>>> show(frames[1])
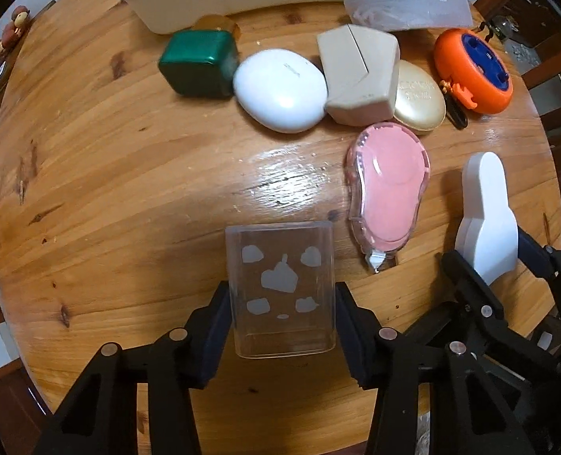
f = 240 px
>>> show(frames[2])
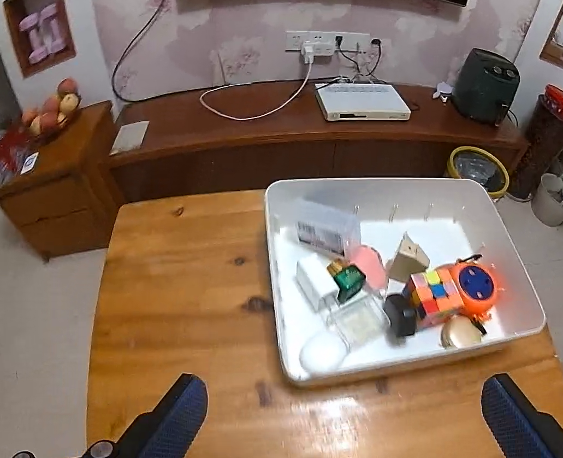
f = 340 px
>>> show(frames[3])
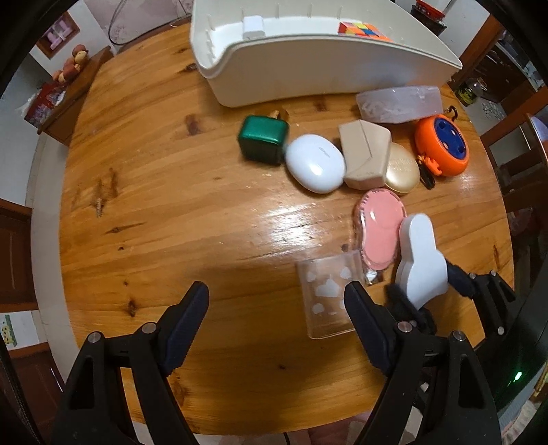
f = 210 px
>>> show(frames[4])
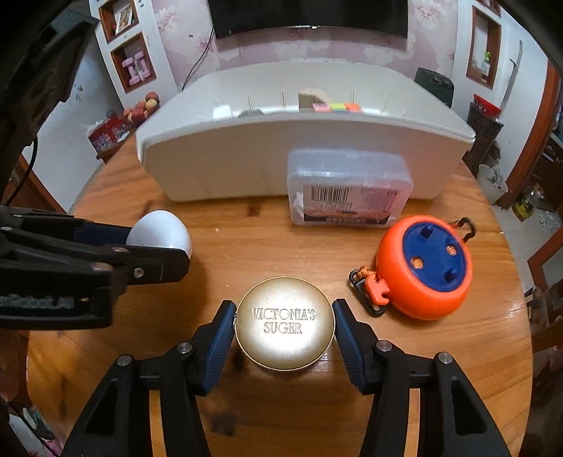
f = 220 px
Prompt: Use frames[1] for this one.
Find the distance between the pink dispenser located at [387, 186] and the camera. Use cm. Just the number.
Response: 11.3

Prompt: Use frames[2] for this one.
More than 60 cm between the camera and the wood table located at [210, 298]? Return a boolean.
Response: False

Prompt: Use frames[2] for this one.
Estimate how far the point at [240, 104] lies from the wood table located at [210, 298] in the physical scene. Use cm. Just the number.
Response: 99.5

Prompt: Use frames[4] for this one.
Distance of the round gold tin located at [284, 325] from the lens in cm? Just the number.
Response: 9.9

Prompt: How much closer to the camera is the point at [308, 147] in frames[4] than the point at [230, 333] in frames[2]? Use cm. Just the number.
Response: 24.1

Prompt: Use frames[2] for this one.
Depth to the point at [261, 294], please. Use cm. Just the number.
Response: 41.5

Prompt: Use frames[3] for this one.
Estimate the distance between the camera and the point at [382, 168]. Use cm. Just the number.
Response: 14.0

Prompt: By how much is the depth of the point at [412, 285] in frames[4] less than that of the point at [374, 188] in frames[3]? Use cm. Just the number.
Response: 5.2

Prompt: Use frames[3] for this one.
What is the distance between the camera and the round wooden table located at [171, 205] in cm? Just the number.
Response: 17.6

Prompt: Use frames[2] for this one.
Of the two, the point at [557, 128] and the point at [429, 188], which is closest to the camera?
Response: point at [429, 188]

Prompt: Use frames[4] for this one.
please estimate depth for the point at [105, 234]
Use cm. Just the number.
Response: 10.7

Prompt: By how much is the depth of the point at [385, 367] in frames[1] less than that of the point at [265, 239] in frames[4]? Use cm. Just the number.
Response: 11.4

